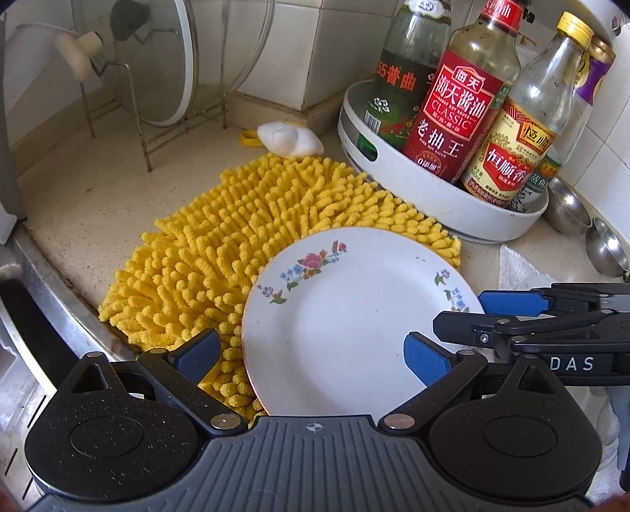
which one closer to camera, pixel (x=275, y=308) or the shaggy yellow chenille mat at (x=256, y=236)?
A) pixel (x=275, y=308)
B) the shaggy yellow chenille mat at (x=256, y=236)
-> A
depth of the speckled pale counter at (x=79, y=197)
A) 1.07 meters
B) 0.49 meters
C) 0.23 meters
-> C
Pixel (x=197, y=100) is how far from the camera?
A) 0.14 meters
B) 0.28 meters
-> B
